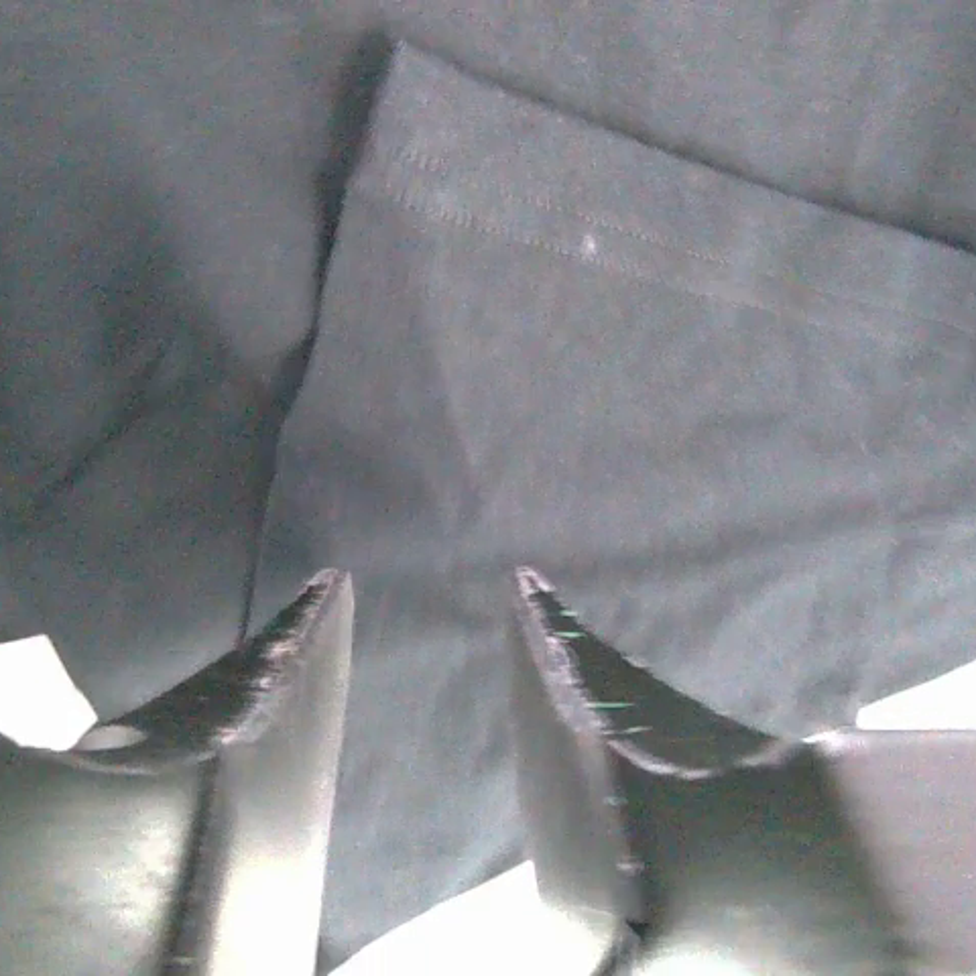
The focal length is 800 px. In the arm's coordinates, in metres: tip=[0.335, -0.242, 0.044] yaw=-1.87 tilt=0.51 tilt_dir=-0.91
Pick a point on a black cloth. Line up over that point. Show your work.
Black cloth: at (684, 314)
Where the gripper would land: (391, 522)
Gap right in the picture: about 0.065 m
Gap up in the picture: about 0.038 m
Picture right, in the arm's axes = (cos(yaw), sin(yaw)) = (cos(-1.87), sin(-1.87)) = (-0.295, -0.956)
Picture up, in the arm's axes = (-sin(yaw), cos(yaw)) = (0.956, -0.295)
Move = gap right * picture right + gap up * picture up = 0.065 * (-0.295, -0.956) + 0.038 * (0.956, -0.295) = (0.017, -0.073) m
Goal = tip + move = (0.335, -0.242) + (0.017, -0.073) = (0.352, -0.315) m
Length of the move = sqrt(0.017^2 + (-0.073)^2) = 0.075 m
Lined up to begin with (within 0.02 m)? 0.075 >= 0.02, so no
